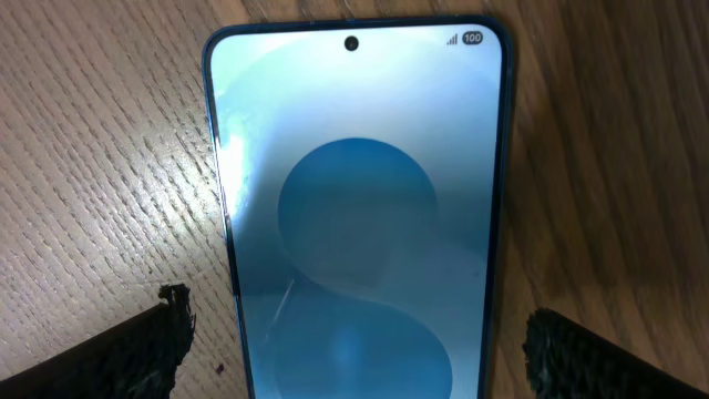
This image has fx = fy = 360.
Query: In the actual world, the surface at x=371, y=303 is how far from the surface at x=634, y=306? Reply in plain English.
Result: Looks like 8.3 centimeters.
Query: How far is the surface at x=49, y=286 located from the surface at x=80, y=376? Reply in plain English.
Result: About 7.4 centimeters, straight-line.
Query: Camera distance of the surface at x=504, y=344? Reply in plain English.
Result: Close to 11.7 centimeters.
